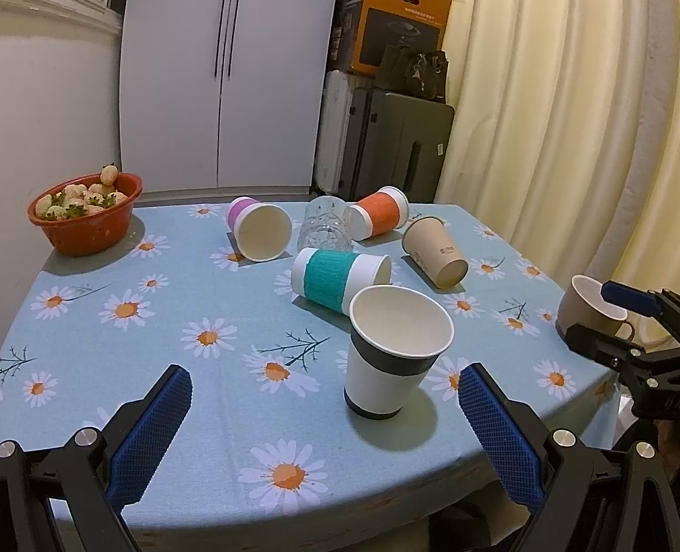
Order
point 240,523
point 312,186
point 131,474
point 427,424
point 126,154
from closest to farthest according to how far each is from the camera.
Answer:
point 131,474 → point 240,523 → point 427,424 → point 126,154 → point 312,186

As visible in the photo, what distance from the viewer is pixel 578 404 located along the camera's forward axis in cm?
31.3

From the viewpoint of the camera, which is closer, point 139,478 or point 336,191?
point 139,478

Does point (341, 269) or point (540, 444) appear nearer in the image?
point (540, 444)

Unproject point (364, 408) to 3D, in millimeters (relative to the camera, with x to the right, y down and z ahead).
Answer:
(20, 106, 251)

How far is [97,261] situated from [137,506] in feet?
1.097

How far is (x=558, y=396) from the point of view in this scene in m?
0.293

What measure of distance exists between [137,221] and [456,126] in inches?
50.05

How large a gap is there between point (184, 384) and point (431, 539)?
64.3cm

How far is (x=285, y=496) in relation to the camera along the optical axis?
189 millimetres

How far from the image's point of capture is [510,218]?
114.2cm

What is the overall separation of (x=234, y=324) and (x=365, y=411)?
0.521ft

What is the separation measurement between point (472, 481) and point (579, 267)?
0.871 m

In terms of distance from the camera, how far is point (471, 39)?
1050 mm

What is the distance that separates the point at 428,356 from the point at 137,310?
0.295m

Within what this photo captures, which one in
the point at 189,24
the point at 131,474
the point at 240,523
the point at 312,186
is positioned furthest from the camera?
the point at 312,186

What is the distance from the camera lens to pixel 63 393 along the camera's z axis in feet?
0.668

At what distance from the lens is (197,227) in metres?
0.477

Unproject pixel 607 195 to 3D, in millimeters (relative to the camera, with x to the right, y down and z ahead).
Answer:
(781, -230, 721)

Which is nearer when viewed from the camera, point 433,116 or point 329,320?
point 329,320

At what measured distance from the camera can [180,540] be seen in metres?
0.160

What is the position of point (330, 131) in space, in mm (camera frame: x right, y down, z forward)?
(-42, -721, 1561)

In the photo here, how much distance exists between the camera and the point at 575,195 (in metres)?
0.851
